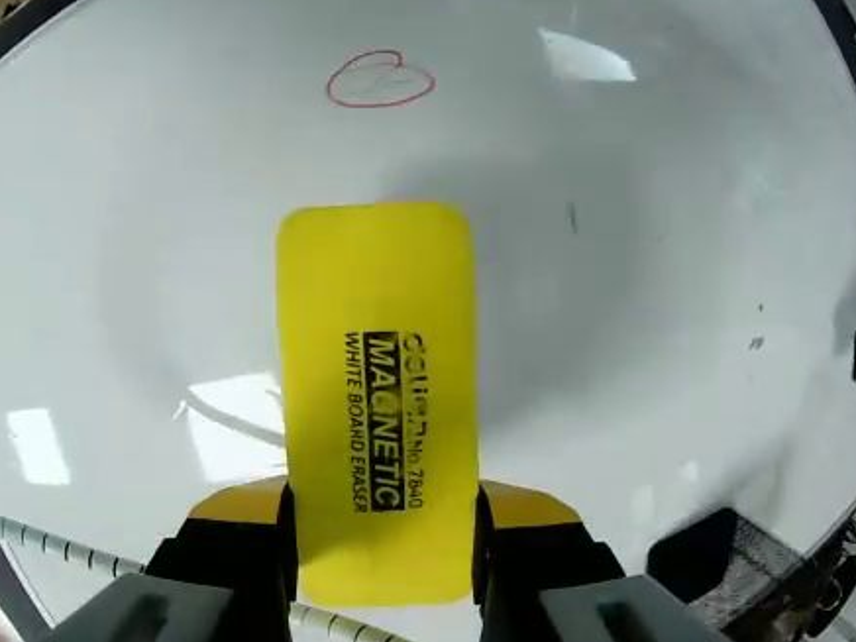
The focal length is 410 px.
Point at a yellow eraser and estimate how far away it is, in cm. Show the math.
Position in the image: (377, 277)
Endpoints: (285, 407), (476, 403)
Size in pixels = √((476 − 285)² + (407 − 403)²) = 191 px
Actual size ≈ 4.2 cm
Depth = focal length × actual size ÷ size in pixels = 410 × 4.2 ÷ 191 = 9.0 cm
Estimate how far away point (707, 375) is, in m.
0.168
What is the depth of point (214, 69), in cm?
16.9
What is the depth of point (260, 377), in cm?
17.4
